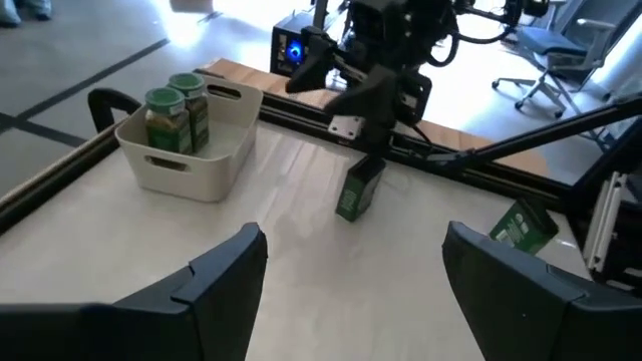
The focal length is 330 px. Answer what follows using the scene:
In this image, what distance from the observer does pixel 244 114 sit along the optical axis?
51.7 centimetres

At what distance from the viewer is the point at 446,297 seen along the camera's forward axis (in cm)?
37.5

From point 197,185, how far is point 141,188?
0.08 meters

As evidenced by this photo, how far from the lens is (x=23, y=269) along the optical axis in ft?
1.04

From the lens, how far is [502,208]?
50.2 centimetres

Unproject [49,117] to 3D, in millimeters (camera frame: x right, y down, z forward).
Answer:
(-1325, -320, 1550)

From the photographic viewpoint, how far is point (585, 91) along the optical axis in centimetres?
276.3

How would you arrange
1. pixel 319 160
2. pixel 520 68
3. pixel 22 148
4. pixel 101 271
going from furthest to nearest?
1. pixel 520 68
2. pixel 22 148
3. pixel 319 160
4. pixel 101 271

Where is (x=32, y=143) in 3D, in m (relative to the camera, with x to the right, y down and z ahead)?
(-1.282, -0.176, 1.412)

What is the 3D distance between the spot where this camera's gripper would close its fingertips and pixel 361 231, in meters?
0.32

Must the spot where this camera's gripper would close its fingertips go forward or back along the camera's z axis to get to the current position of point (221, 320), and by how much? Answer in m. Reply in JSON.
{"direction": "back", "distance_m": 0.039}

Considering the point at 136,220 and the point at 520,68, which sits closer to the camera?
the point at 136,220

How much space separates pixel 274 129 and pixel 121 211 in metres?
0.26

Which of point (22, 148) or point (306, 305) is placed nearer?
point (306, 305)

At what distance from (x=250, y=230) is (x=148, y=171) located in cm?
34.6

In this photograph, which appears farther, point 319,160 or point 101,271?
point 319,160

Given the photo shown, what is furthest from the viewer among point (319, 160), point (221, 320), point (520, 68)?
point (520, 68)

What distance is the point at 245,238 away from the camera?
0.303 ft

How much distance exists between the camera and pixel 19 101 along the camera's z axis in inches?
62.83

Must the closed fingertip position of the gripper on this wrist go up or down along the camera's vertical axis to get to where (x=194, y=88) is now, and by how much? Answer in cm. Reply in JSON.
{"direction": "up", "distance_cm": 14.5}

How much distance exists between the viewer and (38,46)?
1978 millimetres

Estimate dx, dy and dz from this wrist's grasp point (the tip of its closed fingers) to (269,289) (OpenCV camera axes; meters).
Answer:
(-0.069, 0.093, 0.237)

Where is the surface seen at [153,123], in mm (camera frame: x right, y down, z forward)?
(-209, -74, 397)

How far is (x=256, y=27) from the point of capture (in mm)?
2713

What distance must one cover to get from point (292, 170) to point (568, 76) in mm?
3234

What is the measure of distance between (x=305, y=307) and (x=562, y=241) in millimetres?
414

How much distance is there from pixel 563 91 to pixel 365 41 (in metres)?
3.00
